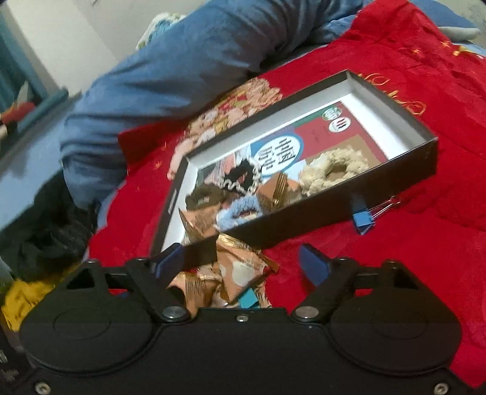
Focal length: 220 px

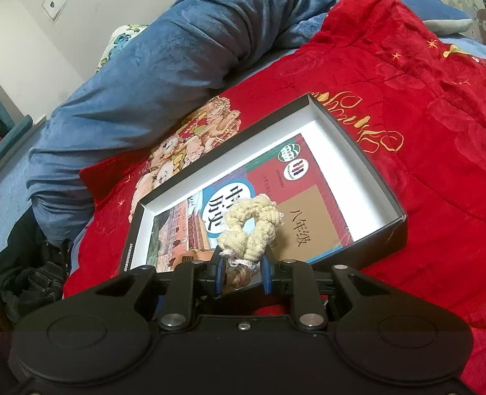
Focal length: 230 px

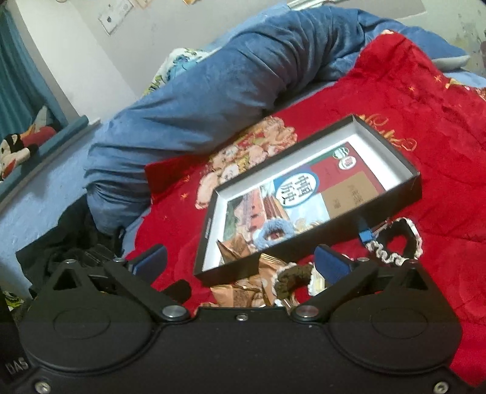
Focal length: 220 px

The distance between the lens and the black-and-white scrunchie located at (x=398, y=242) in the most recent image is 19.9 cm.
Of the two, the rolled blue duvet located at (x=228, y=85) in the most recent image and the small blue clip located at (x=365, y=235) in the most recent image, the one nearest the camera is the small blue clip.
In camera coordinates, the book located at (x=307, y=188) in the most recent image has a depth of 35.5 cm.
